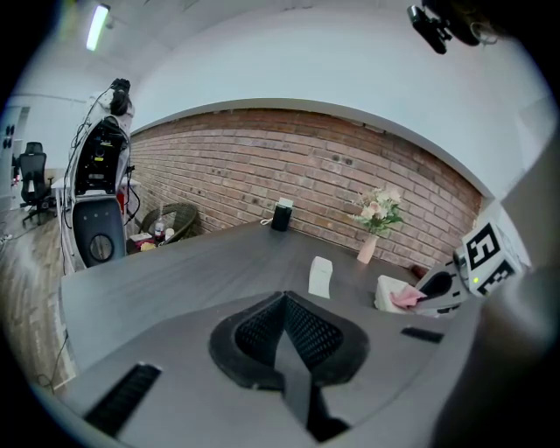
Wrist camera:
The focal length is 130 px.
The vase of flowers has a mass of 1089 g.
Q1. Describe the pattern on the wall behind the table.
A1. Rows of reddish-brown bricks

Q2. Say which is more distant from the camera: the surface at 395,159 or the surface at 269,283.
A2. surface at 395,159

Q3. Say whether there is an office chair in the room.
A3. Yes

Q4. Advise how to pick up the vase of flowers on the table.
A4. Grip the vase gently, keeping it upright

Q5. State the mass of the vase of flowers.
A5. 1089 g

